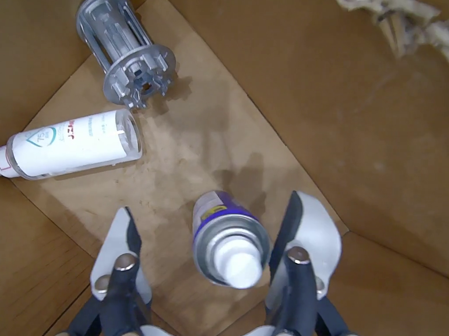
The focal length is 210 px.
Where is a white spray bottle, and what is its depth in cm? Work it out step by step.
Position in the image: (70, 145)
Edge pixels: (51, 125), (62, 175)
Size in pixels = sqrt((62 - 51)^2 + (175 - 125)^2) = 51 px
True size: about 4.0 cm
Depth = focal length * true size / size in pixels = 210 * 4.0 / 51 = 16.5 cm
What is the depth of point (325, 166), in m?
0.164
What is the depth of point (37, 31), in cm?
12.3
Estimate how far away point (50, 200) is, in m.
0.198
